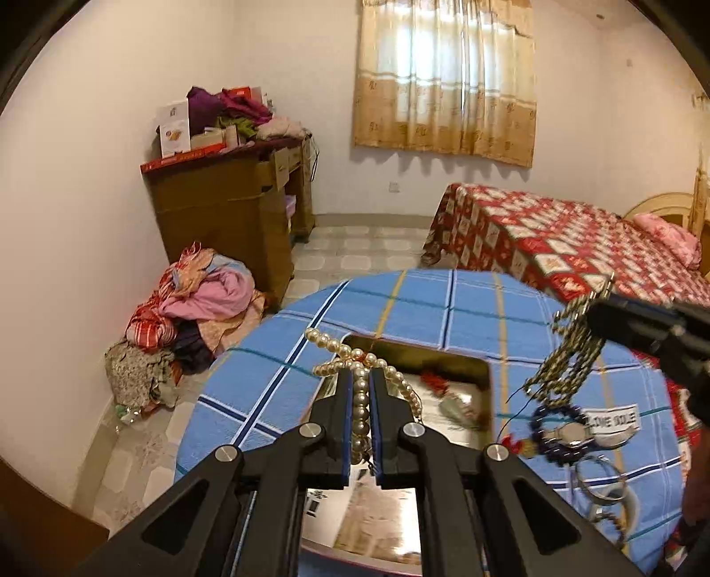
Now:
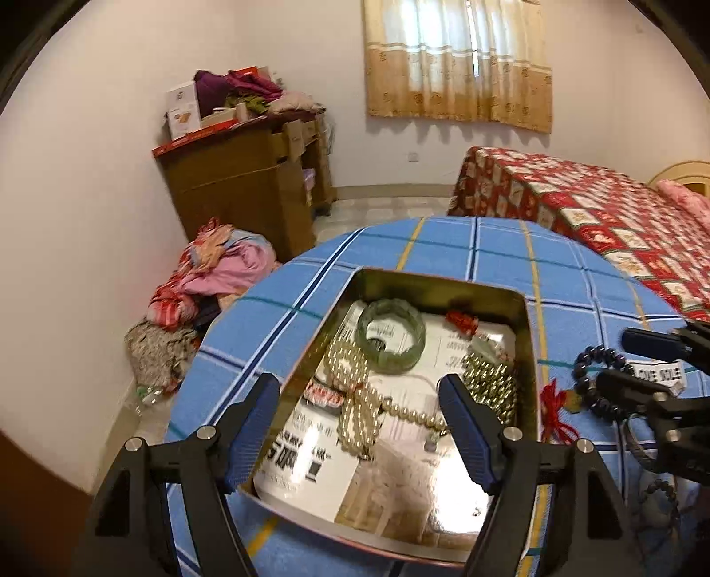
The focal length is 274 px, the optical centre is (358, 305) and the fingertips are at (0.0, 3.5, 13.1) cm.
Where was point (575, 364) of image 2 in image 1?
[532, 417]
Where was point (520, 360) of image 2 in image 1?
[483, 416]
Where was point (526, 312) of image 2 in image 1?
[490, 375]
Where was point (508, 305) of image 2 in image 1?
[475, 369]
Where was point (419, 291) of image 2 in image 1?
[397, 352]
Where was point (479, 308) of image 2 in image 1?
[449, 367]
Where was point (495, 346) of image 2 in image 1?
[462, 405]
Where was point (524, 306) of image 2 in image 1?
[488, 370]
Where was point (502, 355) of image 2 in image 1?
[467, 412]
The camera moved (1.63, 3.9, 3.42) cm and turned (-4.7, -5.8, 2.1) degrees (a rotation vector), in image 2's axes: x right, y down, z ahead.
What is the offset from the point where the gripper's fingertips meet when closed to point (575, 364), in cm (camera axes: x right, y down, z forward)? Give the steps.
Match in image 1: (532, 417)
Lens distortion: too large to triangulate
Depth ≈ 18.4 cm
Right of the camera ≈ 19.4 cm
Down from the camera ≈ 5.3 cm
Offset = (right, down, depth) - fingertips = (19.4, 5.3, 18.4) - (0.0, 3.5, 13.1) = (19.4, 1.8, 5.3) cm
Is that point where the fingertips would close? no
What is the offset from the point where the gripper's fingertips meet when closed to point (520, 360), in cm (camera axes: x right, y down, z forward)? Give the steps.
Match in image 1: (483, 416)
Lens distortion: too large to triangulate
Depth ≈ 17.9 cm
Right of the camera ≈ 12.3 cm
Down from the camera ≈ 4.2 cm
Offset = (right, down, depth) - fingertips = (12.3, 4.2, 17.9) - (0.0, 3.5, 13.1) = (12.3, 0.7, 4.8) cm
Is that point where the fingertips would close? no
